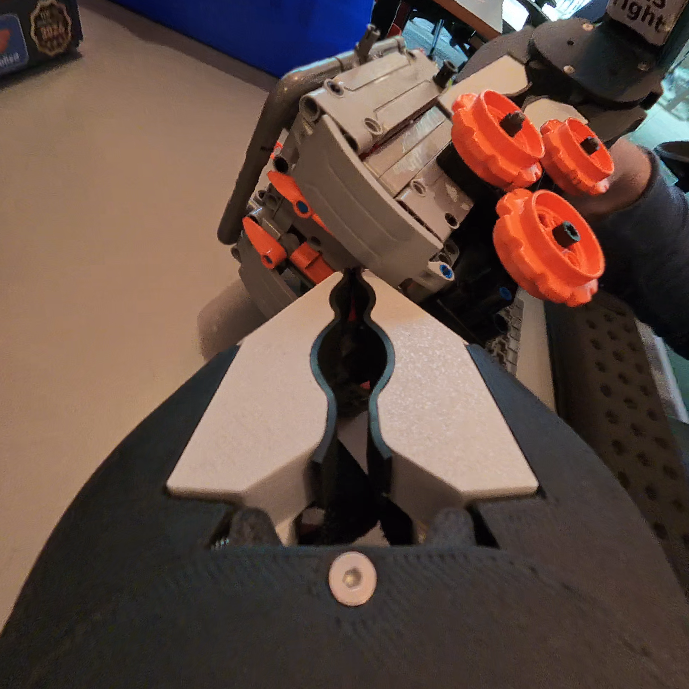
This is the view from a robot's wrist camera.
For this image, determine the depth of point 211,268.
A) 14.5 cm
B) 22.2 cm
B
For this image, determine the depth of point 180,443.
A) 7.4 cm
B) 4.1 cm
A
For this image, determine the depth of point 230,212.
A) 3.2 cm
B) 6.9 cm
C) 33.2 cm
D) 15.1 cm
D
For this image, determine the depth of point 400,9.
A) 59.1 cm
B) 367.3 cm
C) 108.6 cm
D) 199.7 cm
D
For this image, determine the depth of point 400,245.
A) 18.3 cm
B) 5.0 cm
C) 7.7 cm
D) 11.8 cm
D
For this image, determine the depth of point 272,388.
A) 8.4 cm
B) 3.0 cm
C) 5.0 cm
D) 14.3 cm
A
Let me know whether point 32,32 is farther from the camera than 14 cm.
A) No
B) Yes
B
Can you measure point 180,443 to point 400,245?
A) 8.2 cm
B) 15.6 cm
A
